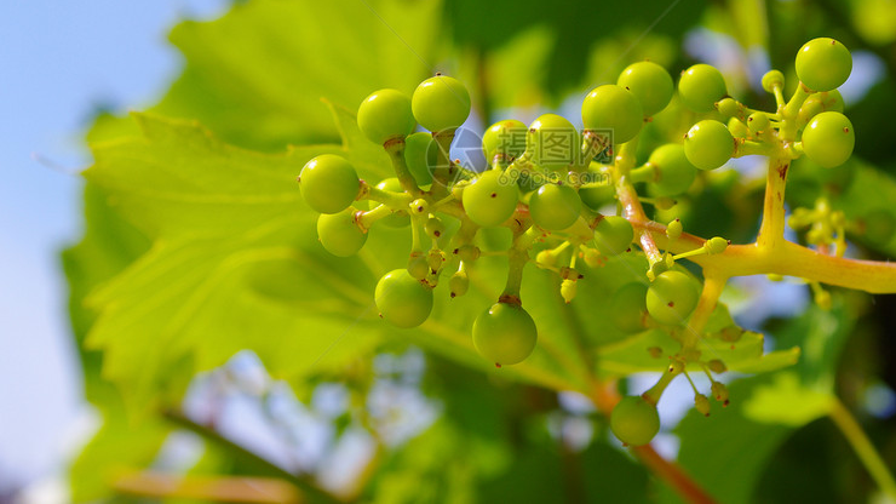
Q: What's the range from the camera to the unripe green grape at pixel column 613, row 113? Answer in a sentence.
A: The unripe green grape at pixel column 613, row 113 sits about 158mm away.
